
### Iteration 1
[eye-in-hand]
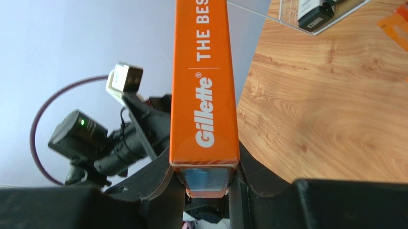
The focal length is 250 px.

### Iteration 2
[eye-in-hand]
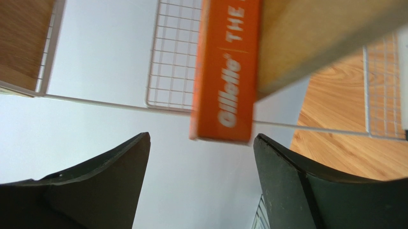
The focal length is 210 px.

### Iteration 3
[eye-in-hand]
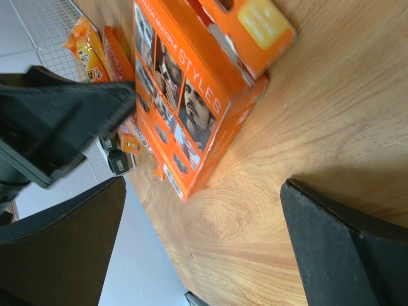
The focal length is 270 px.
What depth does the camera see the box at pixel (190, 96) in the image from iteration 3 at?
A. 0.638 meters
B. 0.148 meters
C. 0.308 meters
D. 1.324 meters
B
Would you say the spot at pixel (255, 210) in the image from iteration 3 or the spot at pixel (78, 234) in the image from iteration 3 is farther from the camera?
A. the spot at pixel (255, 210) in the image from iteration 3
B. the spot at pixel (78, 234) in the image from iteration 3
A
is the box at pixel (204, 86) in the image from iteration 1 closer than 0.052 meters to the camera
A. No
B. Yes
A
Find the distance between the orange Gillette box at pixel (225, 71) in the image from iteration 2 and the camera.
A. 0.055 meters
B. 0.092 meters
B
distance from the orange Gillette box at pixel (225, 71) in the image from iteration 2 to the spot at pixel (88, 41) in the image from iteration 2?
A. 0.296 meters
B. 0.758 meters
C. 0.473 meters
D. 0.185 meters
C
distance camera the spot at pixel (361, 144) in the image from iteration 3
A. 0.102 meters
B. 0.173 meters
A
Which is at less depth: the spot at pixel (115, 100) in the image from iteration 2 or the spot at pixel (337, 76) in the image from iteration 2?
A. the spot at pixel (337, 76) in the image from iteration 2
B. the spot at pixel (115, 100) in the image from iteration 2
A
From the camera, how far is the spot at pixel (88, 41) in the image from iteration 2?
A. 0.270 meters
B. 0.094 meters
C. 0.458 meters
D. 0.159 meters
C
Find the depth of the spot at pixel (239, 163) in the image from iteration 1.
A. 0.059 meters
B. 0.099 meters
B
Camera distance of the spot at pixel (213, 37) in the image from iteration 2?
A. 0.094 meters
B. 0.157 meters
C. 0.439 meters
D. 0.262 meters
A
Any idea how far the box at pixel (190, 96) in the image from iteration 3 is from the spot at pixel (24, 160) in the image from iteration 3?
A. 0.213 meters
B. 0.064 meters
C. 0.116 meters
C
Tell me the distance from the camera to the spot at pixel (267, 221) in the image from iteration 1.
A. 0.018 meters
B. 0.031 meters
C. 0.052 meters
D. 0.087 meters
C
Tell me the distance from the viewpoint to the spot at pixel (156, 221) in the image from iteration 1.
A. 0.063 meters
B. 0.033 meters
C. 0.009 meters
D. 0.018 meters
A
